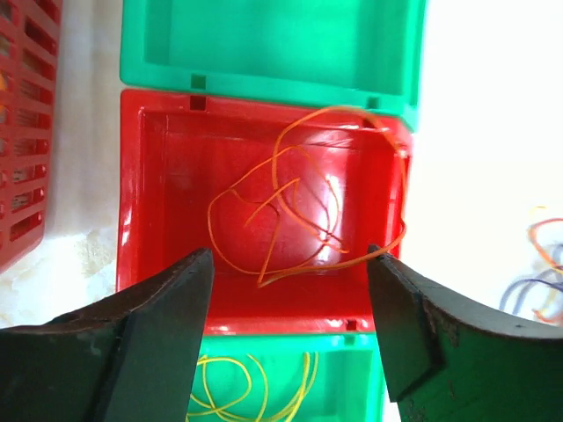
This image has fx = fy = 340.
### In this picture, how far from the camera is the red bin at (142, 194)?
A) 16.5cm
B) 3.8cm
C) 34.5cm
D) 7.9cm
A)

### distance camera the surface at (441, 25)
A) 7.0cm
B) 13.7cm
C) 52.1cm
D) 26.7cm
D)

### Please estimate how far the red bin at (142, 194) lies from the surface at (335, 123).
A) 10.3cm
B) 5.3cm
A)

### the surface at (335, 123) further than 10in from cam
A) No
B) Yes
A)

